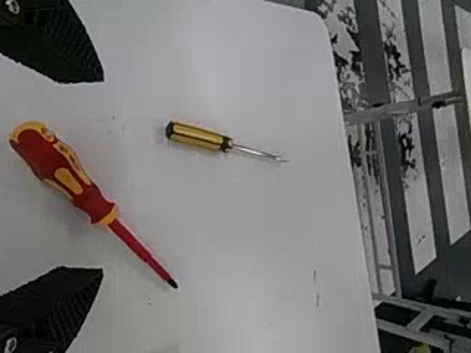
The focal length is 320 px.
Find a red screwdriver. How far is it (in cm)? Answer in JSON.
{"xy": [75, 181], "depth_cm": 24.9}
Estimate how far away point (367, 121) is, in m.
1.39
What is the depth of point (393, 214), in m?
2.14
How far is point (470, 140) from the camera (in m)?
0.95
